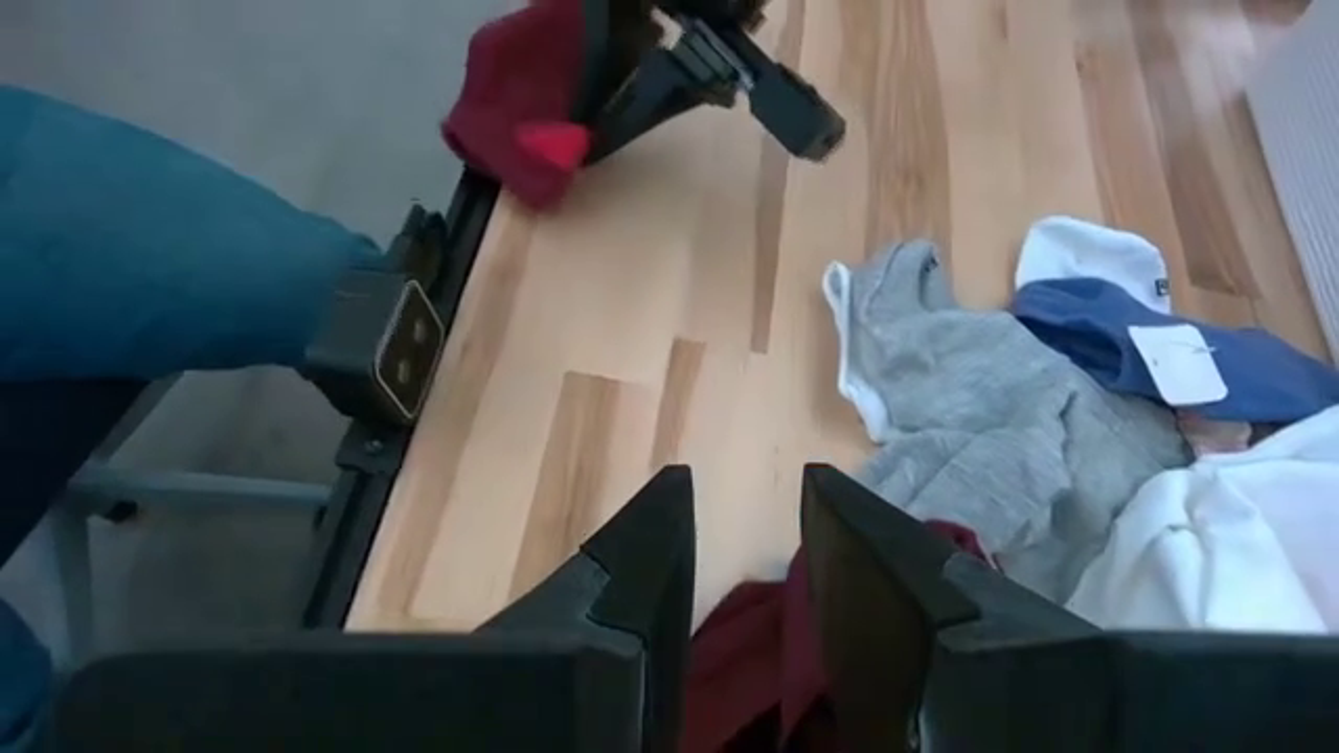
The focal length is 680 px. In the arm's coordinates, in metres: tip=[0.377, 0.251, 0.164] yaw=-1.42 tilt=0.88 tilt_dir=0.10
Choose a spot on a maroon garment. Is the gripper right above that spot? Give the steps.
Maroon garment: pixel (720, 659)
Going straight down, the gripper lands at: (684, 645)
Gap right in the image ≈ 0.010 m
Gap up in the image ≈ -0.010 m
Image right, in the arm's axes = (cos(yaw), sin(yaw)) = (cos(-1.42), sin(-1.42)) = (0.150, -0.989)
Image up, in the arm's axes = (-sin(yaw), cos(yaw)) = (0.989, 0.150)
Move = gap right · image right + gap up · image up = 0.010 · (0.150, -0.989) + (-0.010) · (0.989, 0.150) = (-0.008, -0.011) m
Goal = tip + move = (0.377, 0.251) + (-0.008, -0.011) = (0.369, 0.240) m
Length of the move = √((-0.008)² + (-0.011)²) = 0.014 m
Lined up (within 0.02 m)? 0.014 < 0.02, so yes
